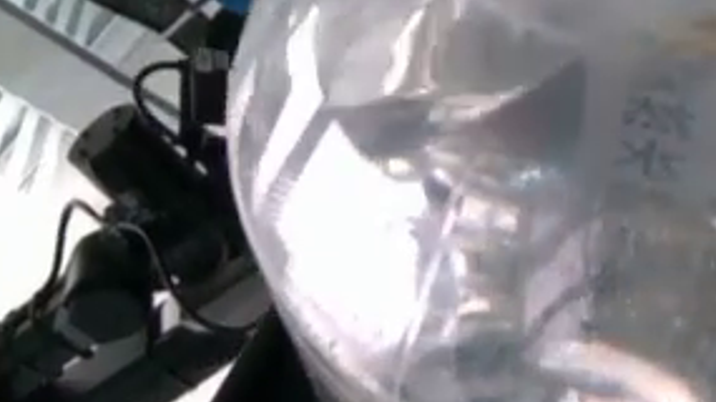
Question: Quick sanity check: the point at <177, 244> more than 10 inches out from the camera? True or false?
Answer: true

Question: distance camera the point at <84, 312>
Give it in inches.
Answer: 24.7

Question: distance from camera to the point at <59, 368>? Give it in inches.
Answer: 25.9

Question: Let me know the depth of the point at <187, 280>. Give it in inches.
Answer: 24.1

